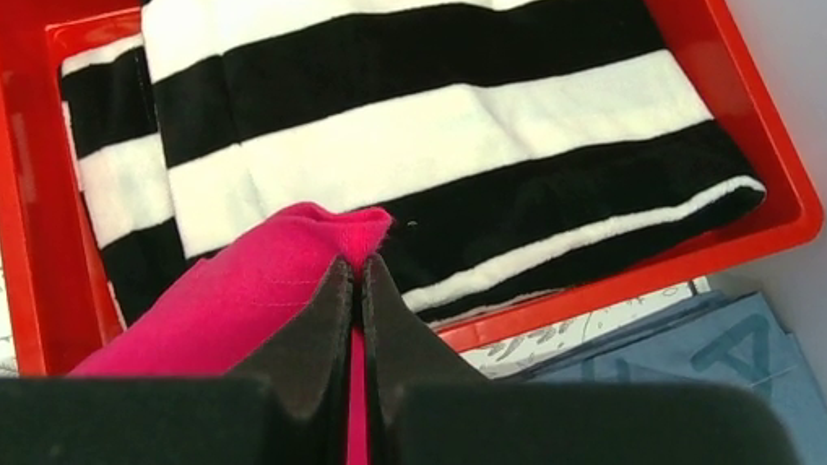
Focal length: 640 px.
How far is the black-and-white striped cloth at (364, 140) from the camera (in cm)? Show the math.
Actual span ≈ 38.8 cm
Edges: (83, 191), (687, 82)
Span in the image = √((687 - 83)² + (191 - 82)²) = 614 px
Depth = focal length × actual span / span in the image = 640 × 38.8 / 614 = 40.4 cm
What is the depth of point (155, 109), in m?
0.379
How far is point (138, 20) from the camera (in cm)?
41.8
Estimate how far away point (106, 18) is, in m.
0.418
